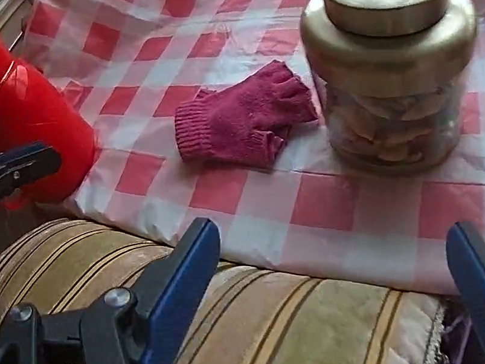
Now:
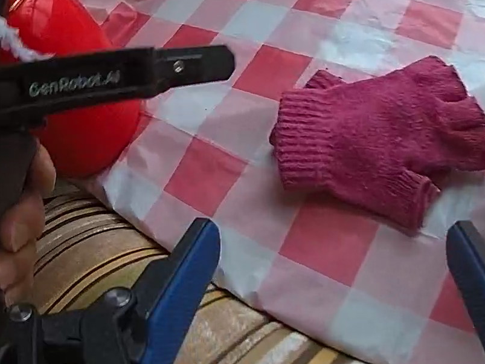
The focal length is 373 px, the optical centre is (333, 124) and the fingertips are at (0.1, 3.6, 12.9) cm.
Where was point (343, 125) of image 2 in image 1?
[215, 114]
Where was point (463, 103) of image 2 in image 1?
[288, 81]
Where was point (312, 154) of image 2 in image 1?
[196, 134]
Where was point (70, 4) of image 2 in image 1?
[39, 78]
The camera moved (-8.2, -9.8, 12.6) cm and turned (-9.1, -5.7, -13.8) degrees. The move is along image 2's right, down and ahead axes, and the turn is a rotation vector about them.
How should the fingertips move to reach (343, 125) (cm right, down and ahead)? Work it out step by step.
In image 1: (215, 114)
Lens distortion: small
Without the rotation = (215, 114) rotated by (9.1, 5.7, 13.8) degrees = (265, 32)
Shift in y = 32 - 125 = -93 px
Pixels from centre = 32 - 124 = -92 px
Depth = (focal length · move down - pixels from centre · move ahead) / shift = (373 · (-9.8) - (-92) · 12.6) / (-93) = (-3655.4 - (-1159.2)) / (-93) = -2496.2 / (-93) = 26.8 cm
Right of the camera = (x - centre x) · depth / focal length = (343 - 333) · 26.8 / 373 = 0.7 cm
Down from the camera = (y - centre y) · depth / focal length = (125 - 124) · 26.8 / 373 = 0.1 cm
Offset = (right, down, depth) - fingertips = (0.7, 0.1, 26.8) - (0.1, 3.6, 12.9) = (0.6, -3.5, 13.9) cm
Between the fingers? no
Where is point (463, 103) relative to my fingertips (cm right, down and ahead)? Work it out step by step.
In image 1: (288, 81)
Lens distortion: small
Without the rotation = (288, 81) rotated by (9.1, 5.7, 13.8) degrees = (343, 15)
Shift in x = 343 - 463 = -120 px
Pixels from centre = 343 - 333 = 10 px
Depth = (focal length · move right - pixels from centre · move ahead) / shift = (373 · (-8.2) - 10 · 12.6) / (-120) = (-3058.6 - 126) / (-120) = -3184.6 / (-120) = 26.5 cm
Right of the camera ≈ 9.7 cm
Down from the camera ≈ -1.5 cm
Offset = (right, down, depth) - fingertips = (9.7, -1.5, 26.5) - (0.1, 3.6, 12.9) = (9.6, -5.1, 13.6) cm
Between the fingers? no
